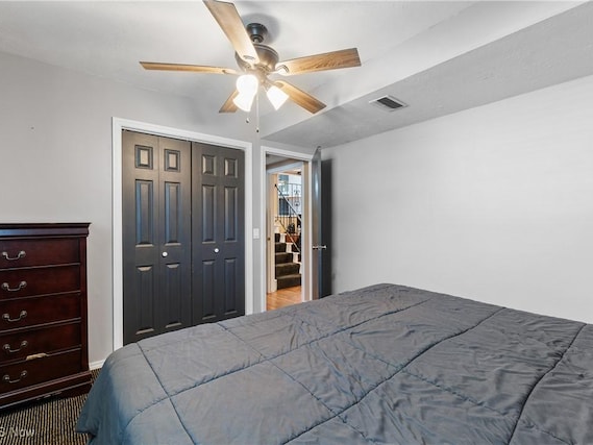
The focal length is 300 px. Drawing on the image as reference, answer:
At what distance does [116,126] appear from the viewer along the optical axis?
2649 millimetres

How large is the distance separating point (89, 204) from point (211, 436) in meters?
2.47

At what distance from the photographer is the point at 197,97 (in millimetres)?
2998

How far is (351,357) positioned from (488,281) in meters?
2.00

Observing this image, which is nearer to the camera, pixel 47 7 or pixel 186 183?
pixel 47 7

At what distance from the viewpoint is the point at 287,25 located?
187 cm

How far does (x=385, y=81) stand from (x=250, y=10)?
103 centimetres

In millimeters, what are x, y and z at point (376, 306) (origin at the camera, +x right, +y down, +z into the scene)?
(463, 484, 1678)

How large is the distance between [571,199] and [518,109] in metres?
0.80

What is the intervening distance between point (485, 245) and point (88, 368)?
3219mm

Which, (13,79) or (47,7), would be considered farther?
(13,79)

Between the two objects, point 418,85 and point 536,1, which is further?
point 418,85

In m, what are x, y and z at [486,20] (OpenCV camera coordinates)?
(1.07, -1.13, 1.61)

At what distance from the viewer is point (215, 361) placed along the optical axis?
1.06m

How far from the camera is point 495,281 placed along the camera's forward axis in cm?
242

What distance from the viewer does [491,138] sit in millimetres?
2431

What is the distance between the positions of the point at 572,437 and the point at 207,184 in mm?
3061

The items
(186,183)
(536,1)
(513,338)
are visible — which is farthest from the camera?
(186,183)

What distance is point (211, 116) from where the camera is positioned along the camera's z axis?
3.13 m

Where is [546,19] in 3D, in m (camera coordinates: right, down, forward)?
(1.24, -1.00, 1.41)

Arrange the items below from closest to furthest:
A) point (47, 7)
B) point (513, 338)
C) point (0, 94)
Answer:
point (513, 338)
point (47, 7)
point (0, 94)

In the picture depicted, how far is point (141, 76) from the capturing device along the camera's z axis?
2.57 metres

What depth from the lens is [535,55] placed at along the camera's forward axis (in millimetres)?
1713
